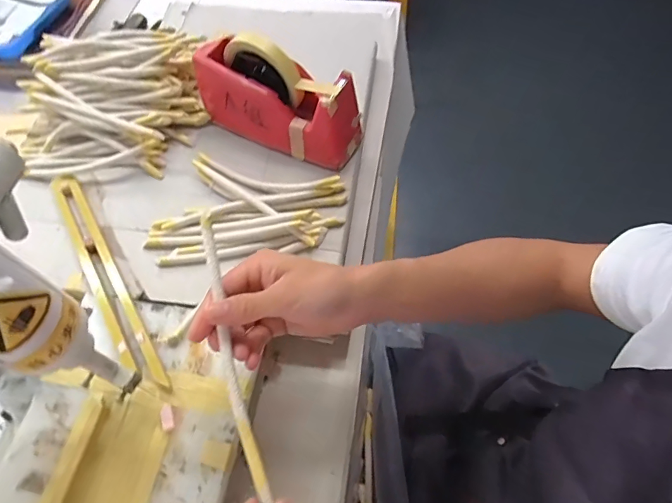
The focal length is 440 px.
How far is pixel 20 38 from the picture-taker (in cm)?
69.4

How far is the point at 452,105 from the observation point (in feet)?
5.620

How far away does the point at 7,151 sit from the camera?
28.6 centimetres

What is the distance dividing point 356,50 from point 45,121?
49.2cm

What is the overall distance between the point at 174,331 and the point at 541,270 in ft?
1.178

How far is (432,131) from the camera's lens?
1.826 meters

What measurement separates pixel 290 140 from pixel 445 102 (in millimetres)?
1321

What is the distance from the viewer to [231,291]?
1.148ft

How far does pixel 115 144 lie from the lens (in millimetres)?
537

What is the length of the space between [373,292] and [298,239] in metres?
0.136

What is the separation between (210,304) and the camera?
1.081ft

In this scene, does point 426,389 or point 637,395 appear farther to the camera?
point 426,389

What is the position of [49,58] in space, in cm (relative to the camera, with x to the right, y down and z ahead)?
(-36.6, -24.7, 56.3)

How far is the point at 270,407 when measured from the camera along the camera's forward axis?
460 mm

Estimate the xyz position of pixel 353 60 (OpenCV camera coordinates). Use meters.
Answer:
(0.031, -0.343, 0.789)

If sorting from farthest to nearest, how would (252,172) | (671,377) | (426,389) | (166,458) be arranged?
(426,389) > (252,172) > (166,458) > (671,377)

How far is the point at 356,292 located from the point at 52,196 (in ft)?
1.347

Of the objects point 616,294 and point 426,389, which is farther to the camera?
point 426,389

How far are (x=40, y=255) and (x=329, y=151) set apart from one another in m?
0.344

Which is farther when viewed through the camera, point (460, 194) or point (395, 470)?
point (460, 194)

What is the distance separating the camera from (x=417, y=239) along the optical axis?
2.095 meters

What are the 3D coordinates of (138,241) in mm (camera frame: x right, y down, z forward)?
(-223, -12, 496)

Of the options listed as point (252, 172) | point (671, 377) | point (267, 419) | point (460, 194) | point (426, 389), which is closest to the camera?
point (671, 377)
